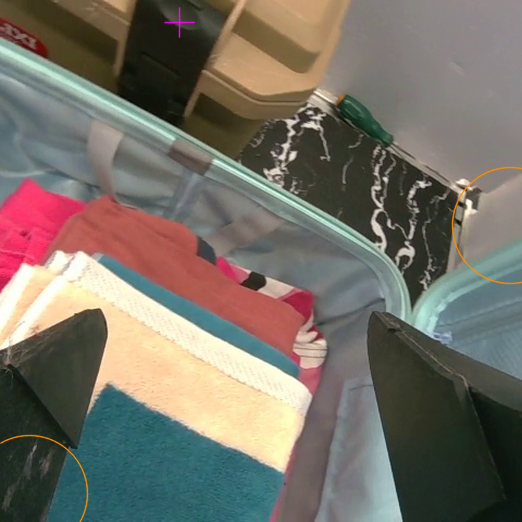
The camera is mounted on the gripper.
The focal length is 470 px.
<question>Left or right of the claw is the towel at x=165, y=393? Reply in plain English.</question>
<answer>left</answer>
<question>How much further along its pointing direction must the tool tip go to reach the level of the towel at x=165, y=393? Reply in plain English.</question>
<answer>0.028 meters more.</answer>
